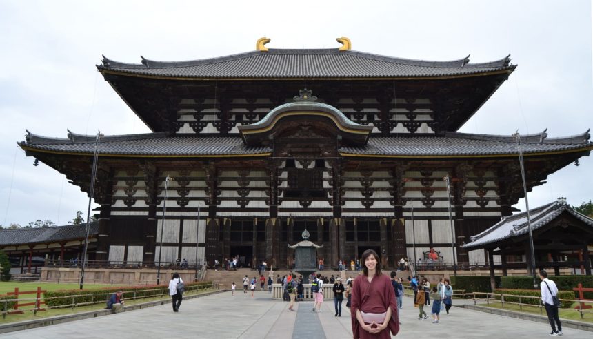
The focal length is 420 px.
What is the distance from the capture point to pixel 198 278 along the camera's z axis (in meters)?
29.4

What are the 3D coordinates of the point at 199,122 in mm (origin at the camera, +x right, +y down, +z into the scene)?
(-8456, -4123, 36250)

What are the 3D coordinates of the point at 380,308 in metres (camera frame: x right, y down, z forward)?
(1.07, 1.78, 5.32)

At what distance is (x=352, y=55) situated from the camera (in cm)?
4706

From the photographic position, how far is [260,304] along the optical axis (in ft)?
68.5

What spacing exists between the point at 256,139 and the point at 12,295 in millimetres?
20158

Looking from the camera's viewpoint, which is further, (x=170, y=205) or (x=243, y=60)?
(x=243, y=60)

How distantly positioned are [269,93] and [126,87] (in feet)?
39.5

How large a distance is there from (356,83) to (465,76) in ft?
28.0

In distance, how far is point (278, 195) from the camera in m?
32.1

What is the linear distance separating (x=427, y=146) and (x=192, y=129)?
19844 millimetres

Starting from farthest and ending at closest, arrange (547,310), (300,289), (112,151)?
(112,151) > (300,289) > (547,310)

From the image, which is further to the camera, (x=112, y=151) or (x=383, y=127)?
(x=383, y=127)

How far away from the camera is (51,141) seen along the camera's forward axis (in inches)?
1224

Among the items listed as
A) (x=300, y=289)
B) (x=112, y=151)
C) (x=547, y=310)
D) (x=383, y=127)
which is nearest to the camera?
(x=547, y=310)

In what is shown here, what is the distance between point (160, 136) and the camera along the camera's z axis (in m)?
36.0

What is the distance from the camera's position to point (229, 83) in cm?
3466

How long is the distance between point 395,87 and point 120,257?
25804mm

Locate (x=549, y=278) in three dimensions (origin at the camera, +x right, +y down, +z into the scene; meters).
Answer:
(9.63, 4.14, 15.82)

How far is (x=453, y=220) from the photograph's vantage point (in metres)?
31.5

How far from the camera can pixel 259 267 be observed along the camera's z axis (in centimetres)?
3039

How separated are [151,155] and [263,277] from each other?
11812 mm
